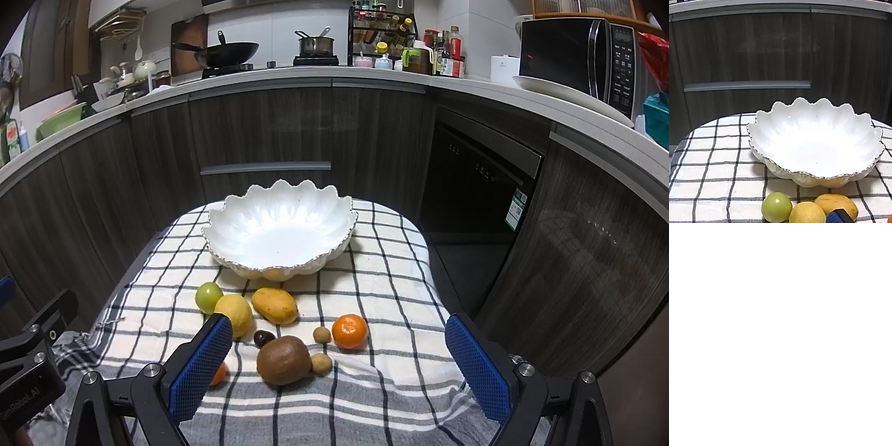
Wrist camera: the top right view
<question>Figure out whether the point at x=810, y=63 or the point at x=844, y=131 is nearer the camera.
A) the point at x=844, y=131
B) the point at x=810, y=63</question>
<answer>A)</answer>
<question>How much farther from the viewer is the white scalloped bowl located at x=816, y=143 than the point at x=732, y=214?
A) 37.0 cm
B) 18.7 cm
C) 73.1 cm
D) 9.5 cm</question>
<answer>B)</answer>
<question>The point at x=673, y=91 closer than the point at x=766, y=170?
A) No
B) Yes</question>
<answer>A)</answer>
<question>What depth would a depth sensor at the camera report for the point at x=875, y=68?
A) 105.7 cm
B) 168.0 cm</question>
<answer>A)</answer>
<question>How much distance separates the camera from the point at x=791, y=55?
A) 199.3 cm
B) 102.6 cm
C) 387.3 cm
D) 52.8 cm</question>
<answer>B)</answer>
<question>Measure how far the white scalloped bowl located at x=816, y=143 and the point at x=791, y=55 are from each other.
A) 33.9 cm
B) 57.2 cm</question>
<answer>B)</answer>
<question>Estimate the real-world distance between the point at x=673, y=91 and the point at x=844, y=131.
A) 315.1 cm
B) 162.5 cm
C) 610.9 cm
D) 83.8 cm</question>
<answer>D)</answer>
